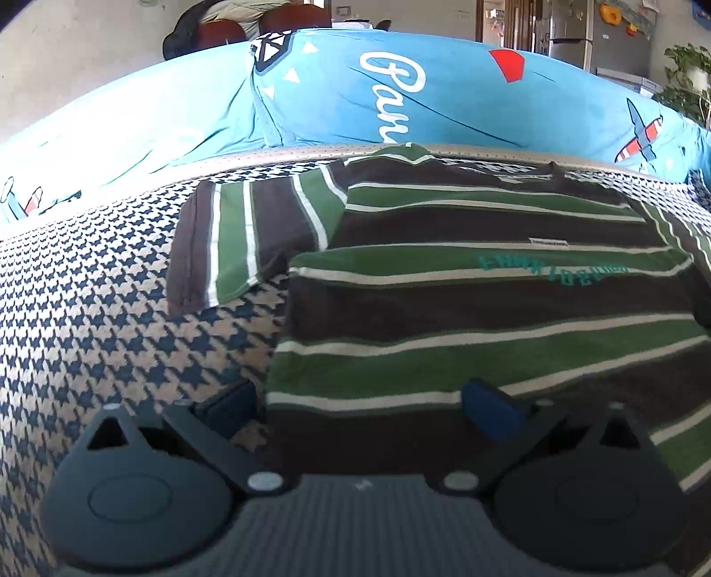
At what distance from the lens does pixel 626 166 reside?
0.404m

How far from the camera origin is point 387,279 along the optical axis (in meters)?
0.195

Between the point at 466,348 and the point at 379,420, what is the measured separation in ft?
0.194

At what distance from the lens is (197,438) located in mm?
72

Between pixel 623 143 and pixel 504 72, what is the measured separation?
0.263 metres

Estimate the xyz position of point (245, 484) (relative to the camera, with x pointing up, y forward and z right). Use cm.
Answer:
(-3.6, 5.7, -2.4)

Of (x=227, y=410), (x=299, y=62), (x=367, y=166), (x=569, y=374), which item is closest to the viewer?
(x=227, y=410)

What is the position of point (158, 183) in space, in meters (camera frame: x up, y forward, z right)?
(0.155, 0.341, -0.258)

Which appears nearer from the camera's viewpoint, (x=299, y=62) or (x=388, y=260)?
(x=388, y=260)

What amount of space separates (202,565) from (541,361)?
0.167 m

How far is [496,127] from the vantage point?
0.378 metres

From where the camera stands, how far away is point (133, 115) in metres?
0.317

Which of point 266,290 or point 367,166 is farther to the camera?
point 367,166

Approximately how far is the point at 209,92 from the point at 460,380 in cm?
42.8

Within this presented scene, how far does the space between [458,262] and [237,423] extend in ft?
0.533

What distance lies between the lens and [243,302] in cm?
19.2

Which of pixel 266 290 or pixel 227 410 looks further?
pixel 266 290

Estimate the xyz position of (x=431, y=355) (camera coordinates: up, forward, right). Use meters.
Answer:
(-0.024, 0.158, 0.034)

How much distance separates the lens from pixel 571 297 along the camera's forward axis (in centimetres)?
18.6

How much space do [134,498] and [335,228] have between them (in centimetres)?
21.1

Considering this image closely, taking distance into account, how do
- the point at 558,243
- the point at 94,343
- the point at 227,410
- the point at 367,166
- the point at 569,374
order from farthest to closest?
1. the point at 367,166
2. the point at 558,243
3. the point at 94,343
4. the point at 569,374
5. the point at 227,410

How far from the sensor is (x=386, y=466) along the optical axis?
119 mm

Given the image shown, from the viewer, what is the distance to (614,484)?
4.6cm
